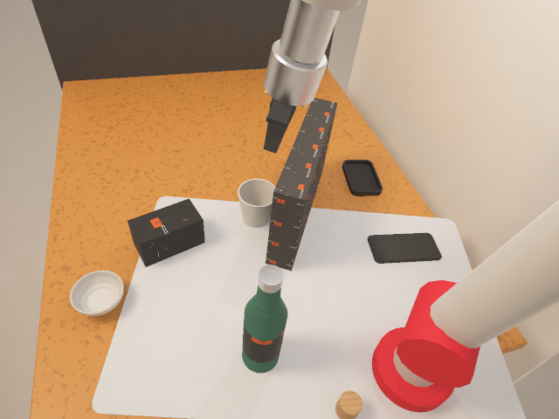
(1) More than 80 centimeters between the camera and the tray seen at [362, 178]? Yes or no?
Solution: Yes
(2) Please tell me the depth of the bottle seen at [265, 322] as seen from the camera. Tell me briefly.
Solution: Roughly 52.5 centimeters.
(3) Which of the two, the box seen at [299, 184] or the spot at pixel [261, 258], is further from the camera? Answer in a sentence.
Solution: The spot at pixel [261, 258] lies farther out.
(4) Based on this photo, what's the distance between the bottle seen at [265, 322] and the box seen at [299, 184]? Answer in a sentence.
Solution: It comes to 23.1 centimeters.
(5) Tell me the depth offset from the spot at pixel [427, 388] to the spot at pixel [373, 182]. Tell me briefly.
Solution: Around 35.8 centimeters, I think.
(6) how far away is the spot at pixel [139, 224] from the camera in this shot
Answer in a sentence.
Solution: It's roughly 72.5 centimeters from the lens.
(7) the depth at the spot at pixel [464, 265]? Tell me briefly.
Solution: Looks like 81.8 centimeters.
